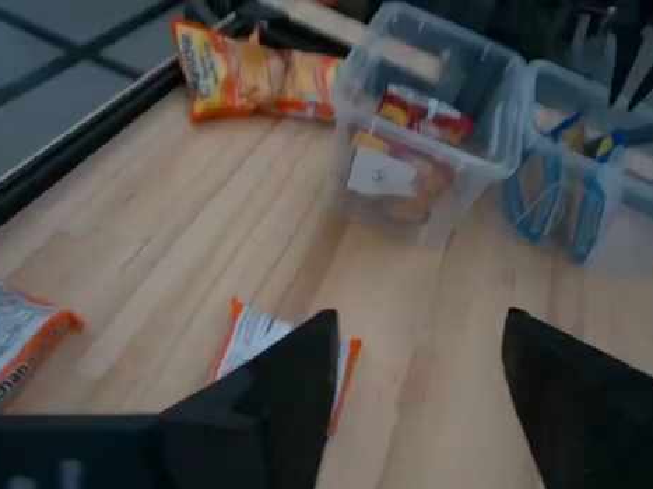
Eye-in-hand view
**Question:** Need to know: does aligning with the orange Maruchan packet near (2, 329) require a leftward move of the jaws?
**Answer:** yep

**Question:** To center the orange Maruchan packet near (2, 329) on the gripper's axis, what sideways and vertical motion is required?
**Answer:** Go 286 millimeters left and 104 millimeters down.

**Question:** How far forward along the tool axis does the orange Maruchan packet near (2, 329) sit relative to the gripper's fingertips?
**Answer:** 186 millimeters more.

